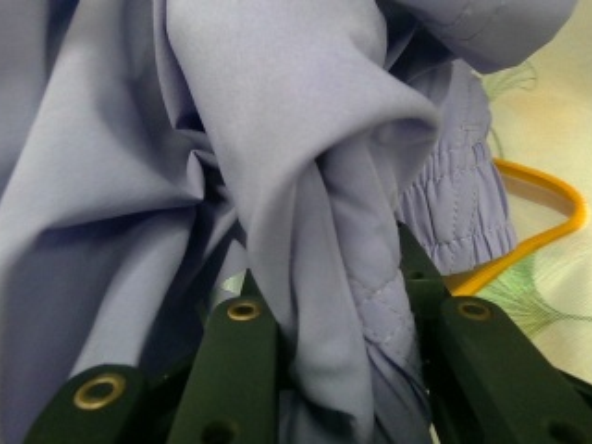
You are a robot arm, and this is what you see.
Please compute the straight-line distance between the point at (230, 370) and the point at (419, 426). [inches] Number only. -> 1.4
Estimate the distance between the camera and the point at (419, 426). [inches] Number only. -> 2.8
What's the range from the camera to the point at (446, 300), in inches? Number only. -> 2.9
